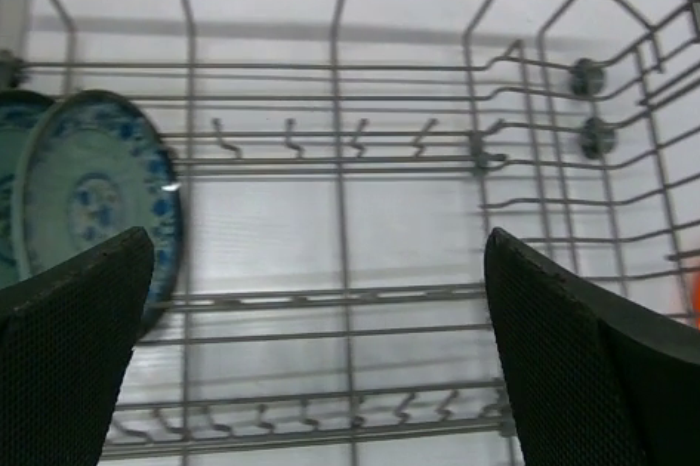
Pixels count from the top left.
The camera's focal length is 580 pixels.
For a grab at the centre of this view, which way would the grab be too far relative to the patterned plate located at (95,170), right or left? Right
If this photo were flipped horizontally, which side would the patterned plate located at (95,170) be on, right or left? Right
